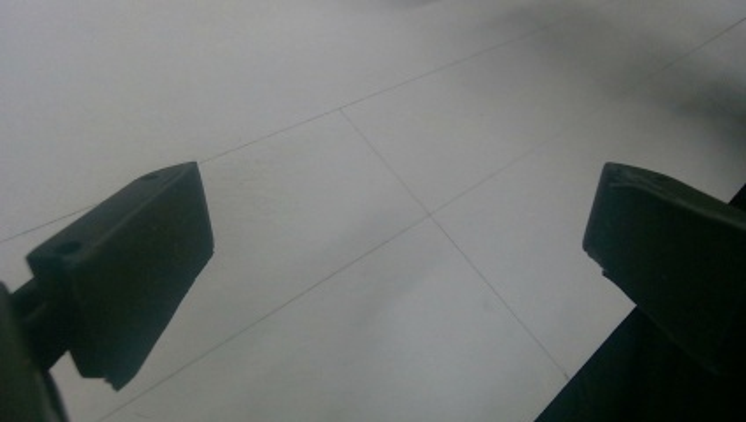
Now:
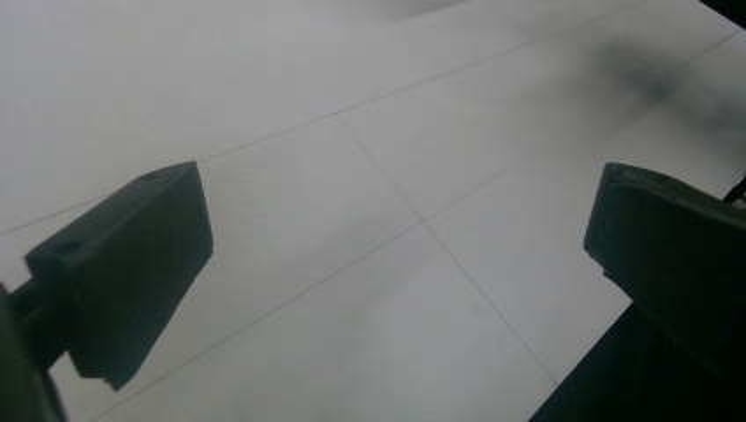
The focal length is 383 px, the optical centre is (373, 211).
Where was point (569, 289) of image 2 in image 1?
[579, 281]
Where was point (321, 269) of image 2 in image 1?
[327, 266]
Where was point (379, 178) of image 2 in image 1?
[383, 173]
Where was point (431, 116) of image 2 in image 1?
[436, 111]
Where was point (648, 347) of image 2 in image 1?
[662, 339]
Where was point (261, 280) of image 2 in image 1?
[267, 277]
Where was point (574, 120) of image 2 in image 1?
[581, 111]
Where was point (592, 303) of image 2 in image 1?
[603, 295]
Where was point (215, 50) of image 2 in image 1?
[217, 50]
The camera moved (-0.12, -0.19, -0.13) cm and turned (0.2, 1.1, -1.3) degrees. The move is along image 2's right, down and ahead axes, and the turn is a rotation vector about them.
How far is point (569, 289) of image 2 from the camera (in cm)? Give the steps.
Match in image 1: (579, 281)
Lens distortion: small
With the camera's turn undone = (579, 281) rotated by (-0.2, -1.1, 1.3) degrees = (568, 286)
Shift in y = 286 - 289 = -3 px, too small to triangulate
Depth ≈ 22.2 cm
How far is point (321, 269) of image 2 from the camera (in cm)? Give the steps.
Match in image 1: (327, 266)
Lens distortion: small
With the camera's turn undone = (327, 266) rotated by (-0.2, -1.1, 1.3) degrees = (318, 266)
Shift in x = 318 - 321 = -3 px, too small to triangulate
Depth ≈ 19.3 cm
